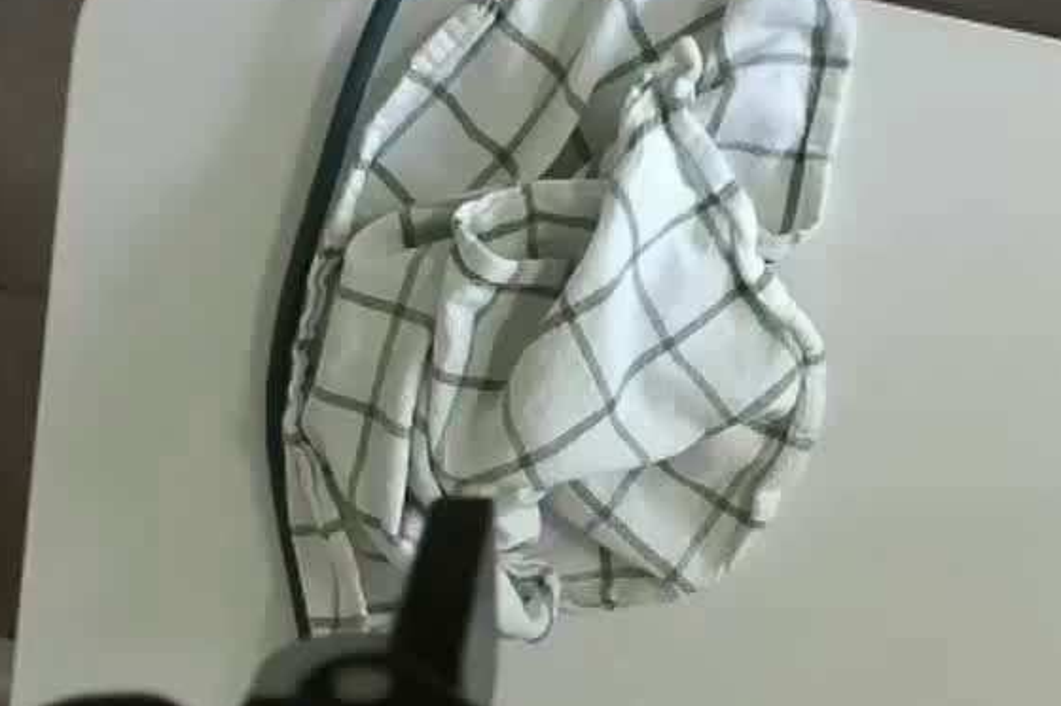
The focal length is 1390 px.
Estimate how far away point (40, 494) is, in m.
0.601
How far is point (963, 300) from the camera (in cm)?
52.2
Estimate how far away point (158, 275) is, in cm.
56.6
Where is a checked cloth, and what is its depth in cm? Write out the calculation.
Pixel: (561, 366)
Edges: (324, 232), (775, 269)
Size in the image = √((775 - 324)² + (269 - 232)²) = 453 px
Actual size ≈ 17.0 cm
Distance = focal length × actual size / size in the image = 1390 × 17.0 / 453 = 52.2 cm
